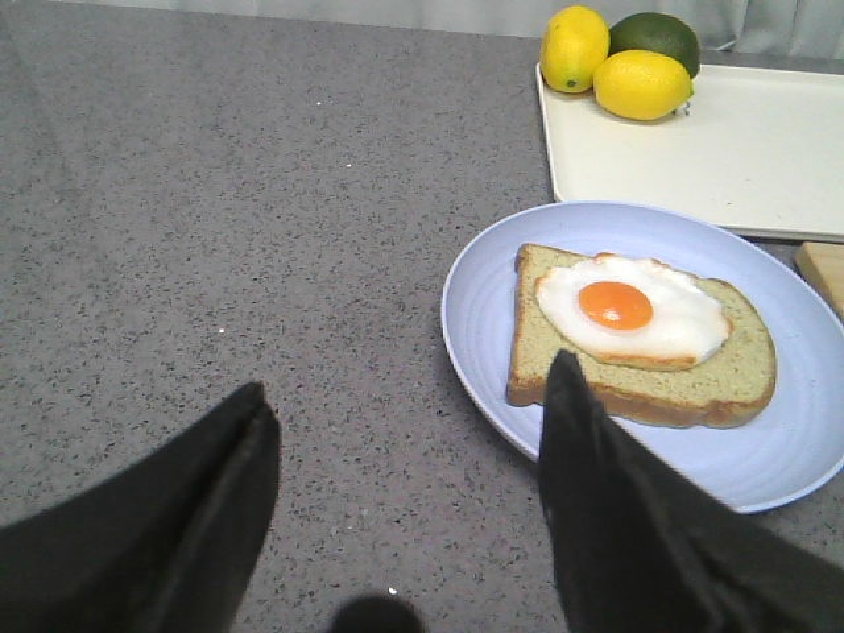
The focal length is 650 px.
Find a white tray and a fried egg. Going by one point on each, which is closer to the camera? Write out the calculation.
White tray: at (752, 164), depth ≈ 54.3 cm
Fried egg: at (637, 313), depth ≈ 35.6 cm
Comparison: 35.6 < 54.3
Closer to the camera: fried egg
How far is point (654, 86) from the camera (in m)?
0.550
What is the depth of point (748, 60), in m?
0.702
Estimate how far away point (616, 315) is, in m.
0.354
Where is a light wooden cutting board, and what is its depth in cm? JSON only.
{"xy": [819, 260], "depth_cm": 43.0}
